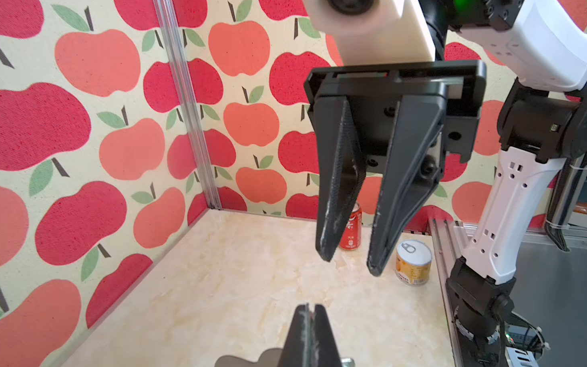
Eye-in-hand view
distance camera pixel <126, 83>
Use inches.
About 27.1 inches
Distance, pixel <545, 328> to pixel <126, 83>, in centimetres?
About 103.3 centimetres
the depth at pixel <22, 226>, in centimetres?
About 52.7 centimetres
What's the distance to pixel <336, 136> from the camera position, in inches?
About 5.4 inches
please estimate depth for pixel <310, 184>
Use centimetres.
About 86.2 centimetres
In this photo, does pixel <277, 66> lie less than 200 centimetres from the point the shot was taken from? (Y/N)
Y
